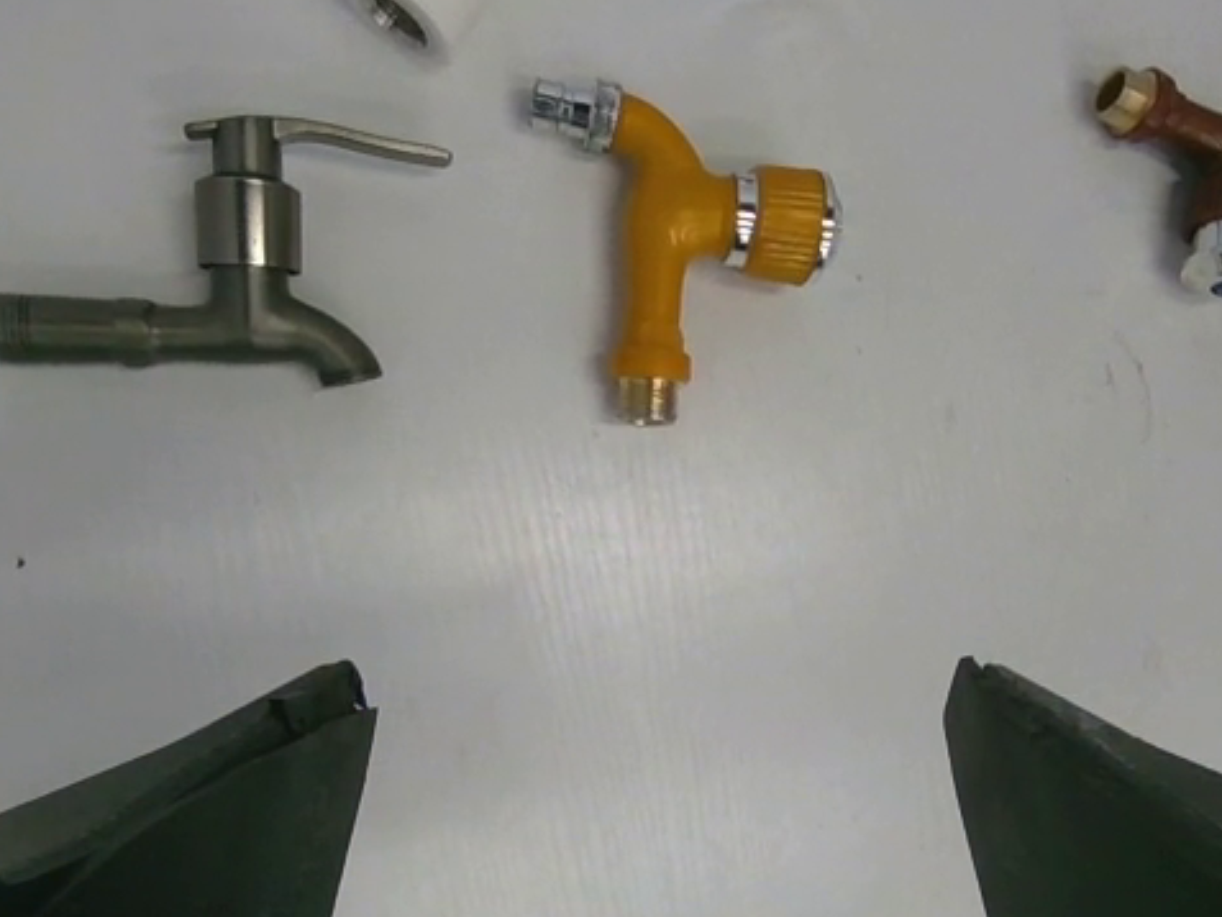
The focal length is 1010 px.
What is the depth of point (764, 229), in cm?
32.6
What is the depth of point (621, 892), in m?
0.35
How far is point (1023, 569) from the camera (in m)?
0.40
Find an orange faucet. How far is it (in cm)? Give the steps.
Location: (769, 221)
Opposite edges: (626, 246), (830, 186)
Size in pixels = sqrt((830 - 626)^2 + (246 - 186)^2) = 213 px
Real size: about 6.9 cm
Depth = focal length * real size / size in pixels = 1010 * 6.9 / 213 = 32.7 cm
